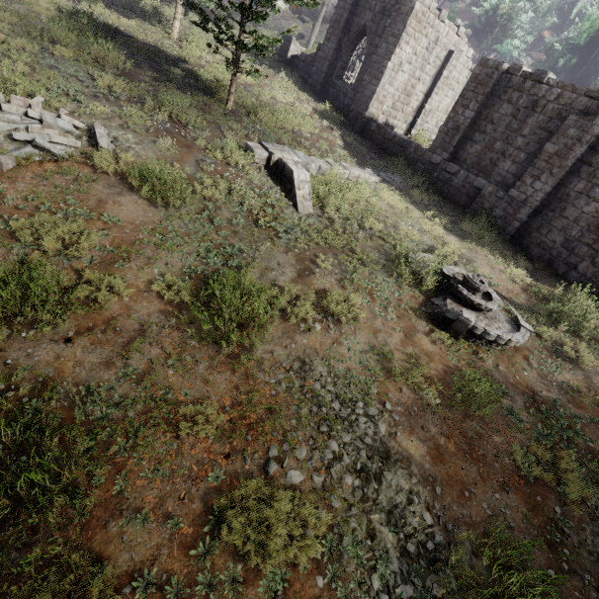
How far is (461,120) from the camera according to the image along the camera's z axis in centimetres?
1546

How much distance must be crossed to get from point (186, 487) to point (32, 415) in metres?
2.38

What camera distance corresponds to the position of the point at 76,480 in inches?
165

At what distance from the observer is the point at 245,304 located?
21.9ft

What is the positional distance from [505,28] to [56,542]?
77.6m

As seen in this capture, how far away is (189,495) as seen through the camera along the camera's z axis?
177 inches

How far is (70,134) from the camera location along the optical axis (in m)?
8.64

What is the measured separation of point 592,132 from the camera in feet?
38.4

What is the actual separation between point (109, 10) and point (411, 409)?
87.8 ft

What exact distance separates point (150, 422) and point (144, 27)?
917 inches

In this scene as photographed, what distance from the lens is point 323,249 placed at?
32.2 feet

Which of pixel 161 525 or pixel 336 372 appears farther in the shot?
pixel 336 372

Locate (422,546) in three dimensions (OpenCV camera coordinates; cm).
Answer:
(189, 379, 491)

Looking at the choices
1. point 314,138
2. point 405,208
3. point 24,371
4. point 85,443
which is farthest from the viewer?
point 314,138

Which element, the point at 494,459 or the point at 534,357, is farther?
the point at 534,357

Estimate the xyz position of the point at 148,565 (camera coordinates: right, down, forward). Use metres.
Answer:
(-1.84, 3.24, 3.88)

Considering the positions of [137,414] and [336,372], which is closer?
[137,414]

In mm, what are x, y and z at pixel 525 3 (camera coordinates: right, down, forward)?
(48278, -63331, 67004)

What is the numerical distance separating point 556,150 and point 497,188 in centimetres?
237

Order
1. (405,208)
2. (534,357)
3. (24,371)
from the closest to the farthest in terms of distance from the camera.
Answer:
1. (24,371)
2. (534,357)
3. (405,208)

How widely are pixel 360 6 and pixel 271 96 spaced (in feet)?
27.0

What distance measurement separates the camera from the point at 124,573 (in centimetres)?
377

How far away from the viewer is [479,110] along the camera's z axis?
1498cm
